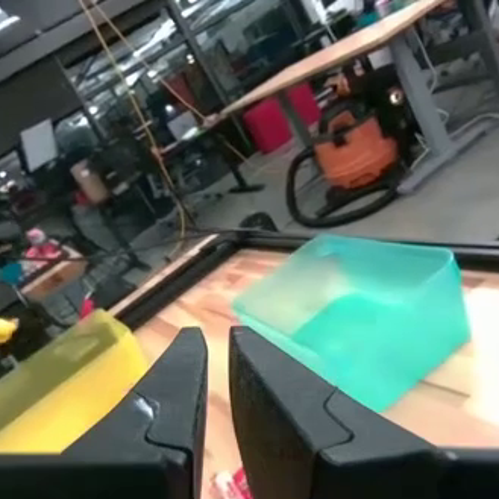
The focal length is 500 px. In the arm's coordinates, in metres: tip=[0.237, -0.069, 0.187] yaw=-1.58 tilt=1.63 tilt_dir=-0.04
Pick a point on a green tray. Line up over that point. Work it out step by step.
Green tray: pixel (363, 310)
Where the gripper would land: below the picture
Gap right in the picture ≈ 0.078 m
Gap up in the picture ≈ 0.344 m
Picture right, in the arm's axes = (cos(yaw), sin(yaw)) = (cos(-1.58), sin(-1.58)) = (-0.009, -1.000)
Picture up, in the arm's axes = (-sin(yaw), cos(yaw)) = (1.000, -0.009)
Move = gap right * picture right + gap up * picture up = 0.078 * (-0.009, -1.000) + 0.344 * (1.000, -0.009) = (0.343, -0.081) m
Goal = tip + move = (0.237, -0.069) + (0.343, -0.081) = (0.580, -0.150) m
Length of the move = sqrt(0.343^2 + (-0.081)^2) = 0.352 m
Lined up to begin with (within 0.02 m)? 0.352 >= 0.02, so no
